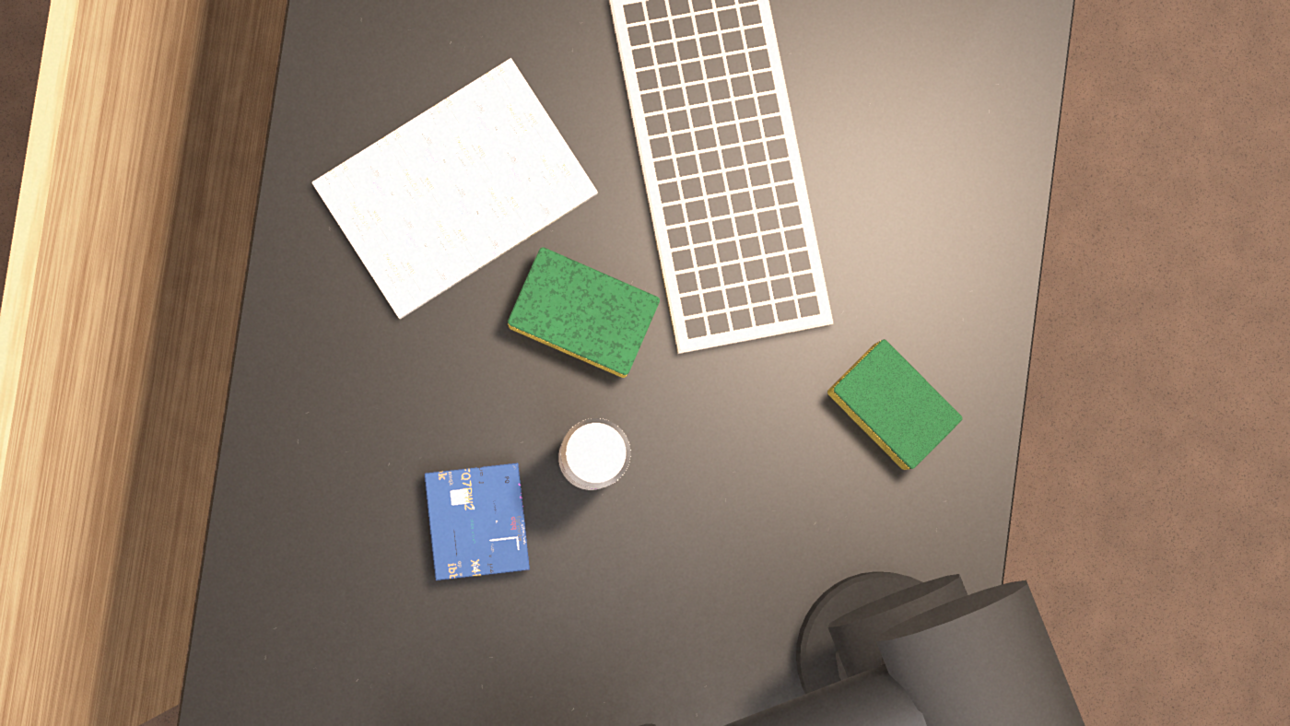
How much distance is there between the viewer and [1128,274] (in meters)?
2.623

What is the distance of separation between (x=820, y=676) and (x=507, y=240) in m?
0.436

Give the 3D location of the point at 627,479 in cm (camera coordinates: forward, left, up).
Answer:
(175.0, 1.4, -9.6)

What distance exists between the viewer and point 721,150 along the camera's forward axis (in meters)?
1.759

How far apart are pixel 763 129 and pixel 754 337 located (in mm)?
173

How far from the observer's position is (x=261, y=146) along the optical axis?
2.551 meters

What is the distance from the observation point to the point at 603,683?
68.37 inches

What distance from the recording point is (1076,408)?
2607 millimetres

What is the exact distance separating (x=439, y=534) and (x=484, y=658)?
10.9 cm

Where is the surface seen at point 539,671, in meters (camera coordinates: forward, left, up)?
(1.734, 0.086, -0.251)

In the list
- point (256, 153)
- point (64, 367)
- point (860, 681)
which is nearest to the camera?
point (860, 681)

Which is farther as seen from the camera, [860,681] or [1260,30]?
[1260,30]

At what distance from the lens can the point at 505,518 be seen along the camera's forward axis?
171.6 cm

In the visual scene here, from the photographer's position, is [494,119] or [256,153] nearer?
[494,119]

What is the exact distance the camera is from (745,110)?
1760 mm

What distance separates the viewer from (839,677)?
1.711m

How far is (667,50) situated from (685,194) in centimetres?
12.1
